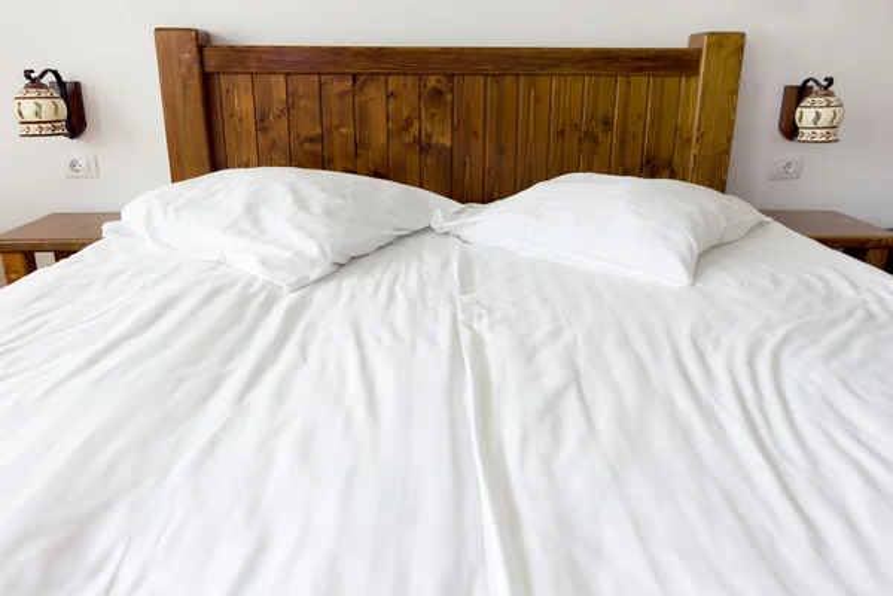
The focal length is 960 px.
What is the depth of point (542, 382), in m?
1.69
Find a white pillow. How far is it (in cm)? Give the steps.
Pixel: (282, 219)
Edges: (127, 222), (457, 207)
Size in pixels = sqrt((457 - 127)**2 + (222 - 207)**2) = 330 px
Real size ~ 78.3 cm
Depth = focal length * real size / size in pixels = 960 * 78.3 / 330 = 227.8 cm
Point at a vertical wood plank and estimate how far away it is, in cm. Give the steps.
Pixel: (716, 106)
Edges: (709, 186), (722, 33)
Size in pixels = sqrt((722 - 709)**2 + (186 - 33)**2) = 154 px
Real size ~ 43.2 cm
Depth = focal length * real size / size in pixels = 960 * 43.2 / 154 = 269.3 cm
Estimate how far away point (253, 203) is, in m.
2.28
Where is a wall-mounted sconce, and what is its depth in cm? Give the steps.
Pixel: (49, 106)
Edges: (17, 94), (85, 122)
Size in pixels = sqrt((85 - 17)**2 + (122 - 94)**2) = 74 px
Real size ~ 19.9 cm
Depth = focal length * real size / size in pixels = 960 * 19.9 / 74 = 258.2 cm
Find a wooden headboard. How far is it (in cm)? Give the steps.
Pixel: (454, 109)
Edges: (164, 105), (731, 113)
Size in pixels = sqrt((731 - 164)**2 + (113 - 105)**2) = 567 px
Real size ~ 158.8 cm
Depth = focal length * real size / size in pixels = 960 * 158.8 / 567 = 268.9 cm
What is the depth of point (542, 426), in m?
1.58
